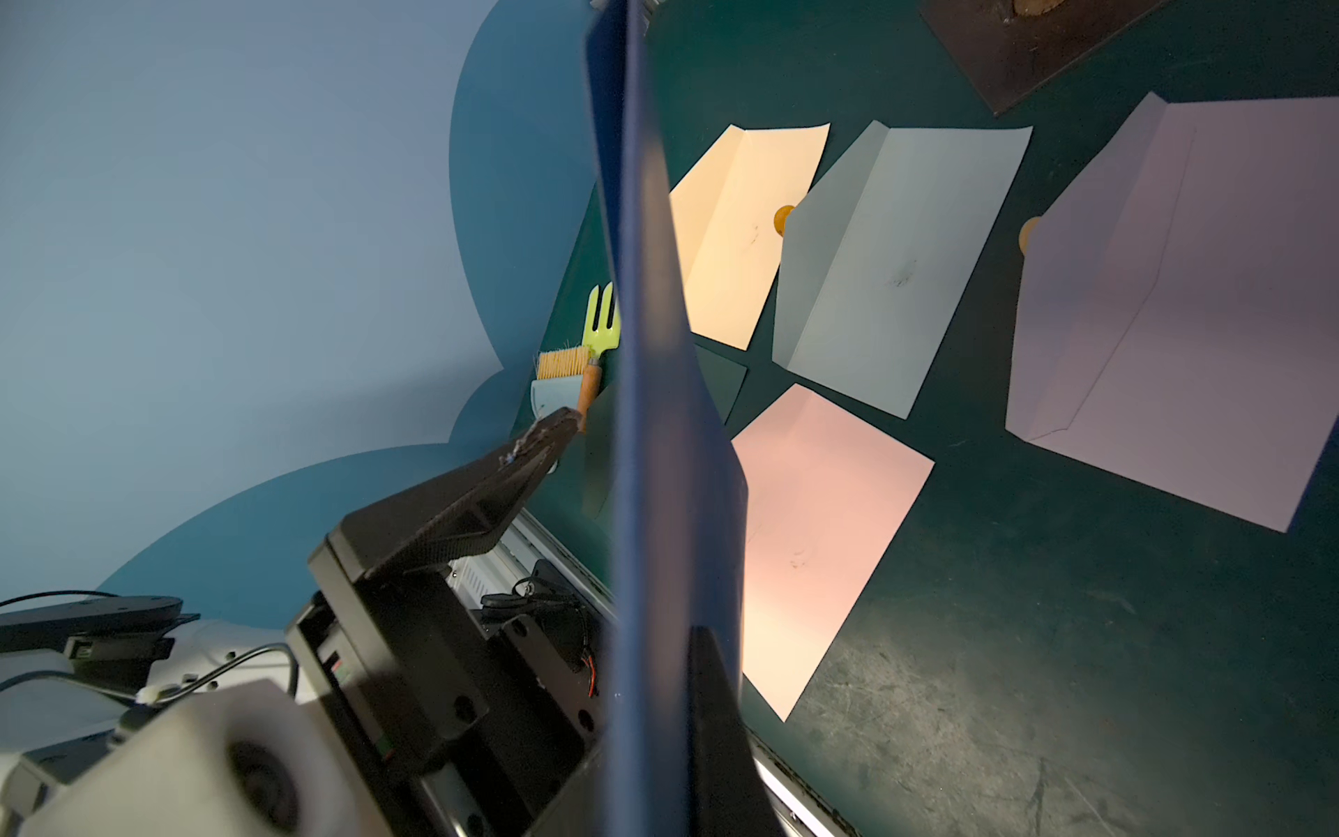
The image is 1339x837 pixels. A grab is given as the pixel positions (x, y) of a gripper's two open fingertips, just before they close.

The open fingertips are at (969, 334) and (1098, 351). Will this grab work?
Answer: No

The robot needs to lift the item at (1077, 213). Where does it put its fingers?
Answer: [[1011, 247], [1110, 248]]

